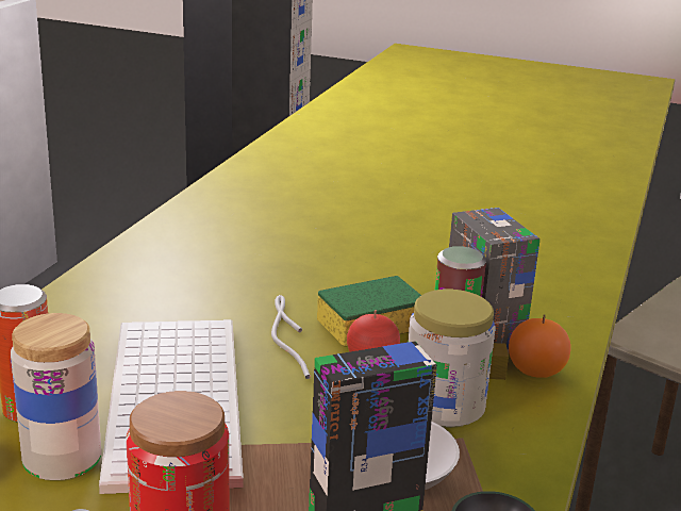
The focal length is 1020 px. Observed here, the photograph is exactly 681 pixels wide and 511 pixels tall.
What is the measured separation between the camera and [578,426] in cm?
106.2

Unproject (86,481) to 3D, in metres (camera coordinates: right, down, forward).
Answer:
(-0.236, 0.210, 0.944)

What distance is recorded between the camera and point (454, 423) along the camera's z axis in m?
1.04

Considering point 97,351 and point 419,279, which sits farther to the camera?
point 419,279

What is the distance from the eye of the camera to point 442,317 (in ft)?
3.31

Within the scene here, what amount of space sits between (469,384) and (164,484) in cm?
34.5

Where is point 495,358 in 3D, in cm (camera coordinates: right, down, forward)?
(17.2, 11.4, 112.7)

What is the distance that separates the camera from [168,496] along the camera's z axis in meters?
0.82

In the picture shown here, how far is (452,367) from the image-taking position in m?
1.01

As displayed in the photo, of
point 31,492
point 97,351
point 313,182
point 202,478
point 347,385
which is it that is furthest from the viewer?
point 313,182

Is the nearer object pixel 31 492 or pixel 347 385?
pixel 347 385

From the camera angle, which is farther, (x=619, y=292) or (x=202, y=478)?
(x=619, y=292)

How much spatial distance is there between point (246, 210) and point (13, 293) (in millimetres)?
595

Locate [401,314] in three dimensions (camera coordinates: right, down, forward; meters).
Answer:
(0.073, 0.070, 1.207)

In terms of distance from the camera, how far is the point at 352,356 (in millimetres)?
798

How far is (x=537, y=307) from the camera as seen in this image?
1.30 metres

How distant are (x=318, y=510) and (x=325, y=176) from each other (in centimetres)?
92.8

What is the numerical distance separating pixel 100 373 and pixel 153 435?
1.053 feet

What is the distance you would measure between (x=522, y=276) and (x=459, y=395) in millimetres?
186

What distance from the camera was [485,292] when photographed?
113.2 cm

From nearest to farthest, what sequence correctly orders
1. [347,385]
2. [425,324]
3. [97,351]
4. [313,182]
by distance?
[347,385] < [425,324] < [97,351] < [313,182]

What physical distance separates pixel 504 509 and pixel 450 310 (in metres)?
0.21

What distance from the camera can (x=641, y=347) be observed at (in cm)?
190.1
